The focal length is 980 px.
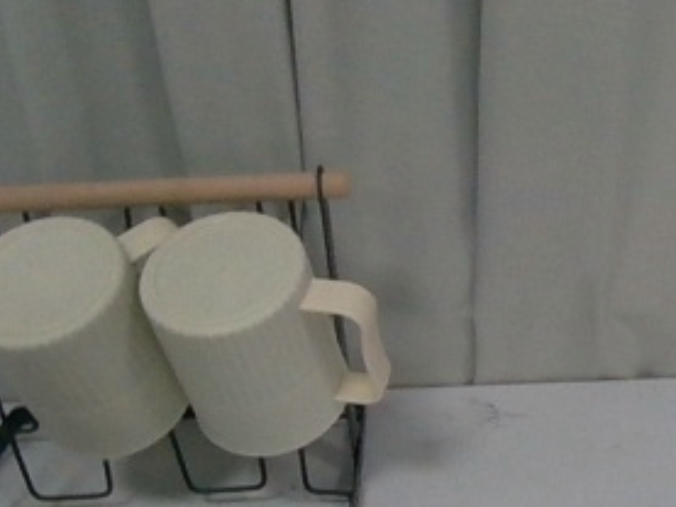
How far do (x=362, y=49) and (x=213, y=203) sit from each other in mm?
110

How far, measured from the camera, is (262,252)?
0.44m

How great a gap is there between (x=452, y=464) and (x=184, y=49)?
26.5 centimetres

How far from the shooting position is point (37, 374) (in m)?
0.44

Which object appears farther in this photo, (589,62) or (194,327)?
(589,62)

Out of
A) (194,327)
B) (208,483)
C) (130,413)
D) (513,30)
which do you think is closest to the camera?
(194,327)

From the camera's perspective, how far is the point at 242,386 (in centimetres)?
44.1

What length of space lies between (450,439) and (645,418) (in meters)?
0.12

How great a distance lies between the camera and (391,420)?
0.60m

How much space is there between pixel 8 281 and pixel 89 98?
134 mm

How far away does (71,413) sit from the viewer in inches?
18.13

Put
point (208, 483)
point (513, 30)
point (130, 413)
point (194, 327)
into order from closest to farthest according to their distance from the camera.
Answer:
point (194, 327)
point (130, 413)
point (513, 30)
point (208, 483)

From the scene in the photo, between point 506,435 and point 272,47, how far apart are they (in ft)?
0.84

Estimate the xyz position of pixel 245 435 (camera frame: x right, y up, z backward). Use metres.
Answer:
(-0.044, -0.087, -0.468)

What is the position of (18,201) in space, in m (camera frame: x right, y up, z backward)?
(-0.154, 0.024, -0.505)

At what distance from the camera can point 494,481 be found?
0.53 meters

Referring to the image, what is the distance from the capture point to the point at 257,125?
534 millimetres

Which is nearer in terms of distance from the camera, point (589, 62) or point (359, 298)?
point (359, 298)

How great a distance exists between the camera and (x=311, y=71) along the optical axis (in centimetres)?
51.8

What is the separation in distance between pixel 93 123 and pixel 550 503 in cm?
31.7

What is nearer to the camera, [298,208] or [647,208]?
[298,208]

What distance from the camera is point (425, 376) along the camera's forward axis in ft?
2.06

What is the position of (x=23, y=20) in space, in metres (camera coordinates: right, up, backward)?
(-0.151, 0.111, -0.515)
